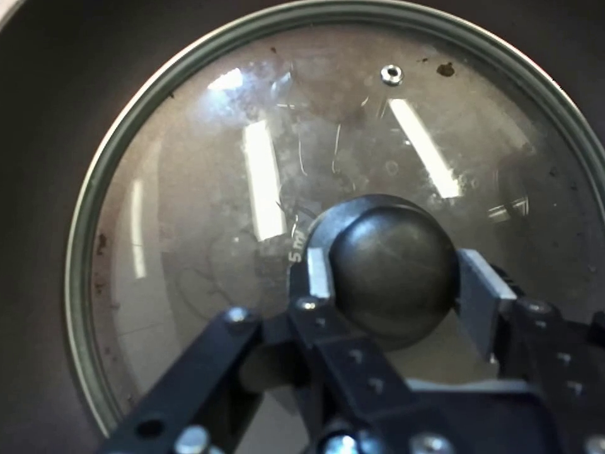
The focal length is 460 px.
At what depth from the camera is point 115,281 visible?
0.664ft

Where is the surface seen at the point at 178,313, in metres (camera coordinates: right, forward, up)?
(-0.054, 0.203, -0.038)

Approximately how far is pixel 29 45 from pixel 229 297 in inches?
4.94

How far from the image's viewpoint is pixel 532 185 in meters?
0.215

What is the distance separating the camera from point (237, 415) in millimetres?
113

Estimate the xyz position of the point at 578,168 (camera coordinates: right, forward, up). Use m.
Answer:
(0.126, 0.211, 0.027)

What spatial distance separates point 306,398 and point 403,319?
0.052 metres

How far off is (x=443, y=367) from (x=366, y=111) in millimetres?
122

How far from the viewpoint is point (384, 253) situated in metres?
0.158

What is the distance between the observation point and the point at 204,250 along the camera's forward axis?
8.08 inches

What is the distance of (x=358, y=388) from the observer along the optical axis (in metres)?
0.087

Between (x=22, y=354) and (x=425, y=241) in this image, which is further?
(x=22, y=354)

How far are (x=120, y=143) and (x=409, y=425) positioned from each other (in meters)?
0.179

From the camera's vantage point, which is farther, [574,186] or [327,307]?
[574,186]

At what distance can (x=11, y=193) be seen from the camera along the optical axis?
0.184 metres

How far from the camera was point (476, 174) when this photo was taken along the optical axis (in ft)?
0.703

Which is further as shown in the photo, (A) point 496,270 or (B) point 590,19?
(B) point 590,19
